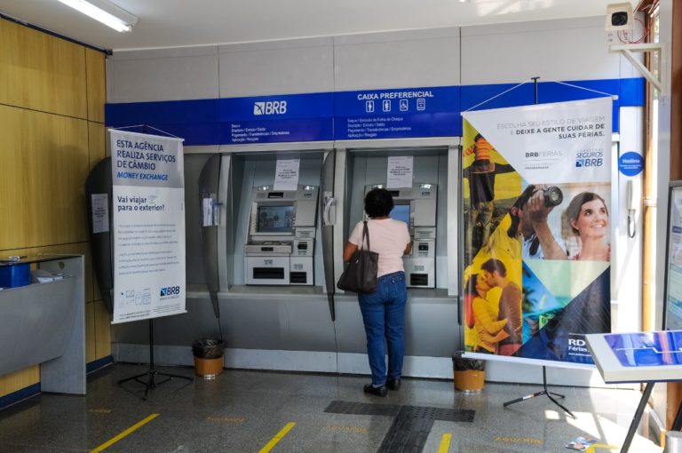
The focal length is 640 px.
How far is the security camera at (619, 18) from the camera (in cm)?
343.0
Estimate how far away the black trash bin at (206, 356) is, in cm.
547.3
